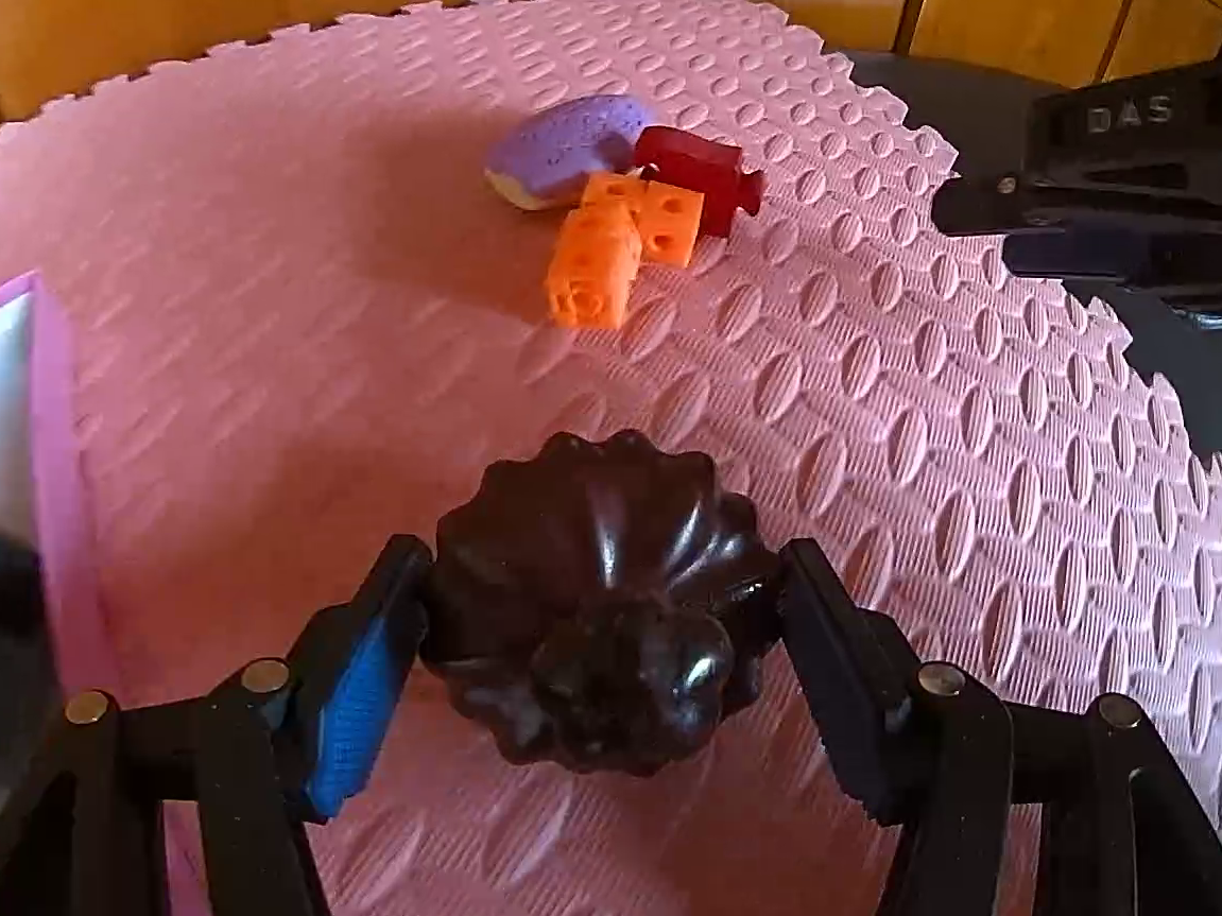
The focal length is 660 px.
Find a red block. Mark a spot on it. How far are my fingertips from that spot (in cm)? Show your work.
Where the fingertips would meet: at (601, 543), depth ≈ 13.1 cm
Red block: at (698, 165), depth ≈ 21.3 cm
Ahead = object depth - fingertip depth = 21.3 - 13.1 = 8.2 cm
Right of the fingertips ≈ 3.3 cm
Down from the fingertips ≈ -10.6 cm
Straight-line distance = √(ahead² + right² + down²) = √(8.2² + 3.3² + (-10.6)²) = 13.8 cm
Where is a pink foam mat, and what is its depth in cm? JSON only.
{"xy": [873, 377], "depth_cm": 19.7}
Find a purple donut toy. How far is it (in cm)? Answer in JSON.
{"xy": [568, 149], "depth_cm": 22.1}
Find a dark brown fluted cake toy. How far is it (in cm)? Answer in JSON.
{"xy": [595, 600], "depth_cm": 9.5}
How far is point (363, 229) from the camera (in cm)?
22.6
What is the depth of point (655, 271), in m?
0.220
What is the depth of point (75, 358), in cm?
17.7
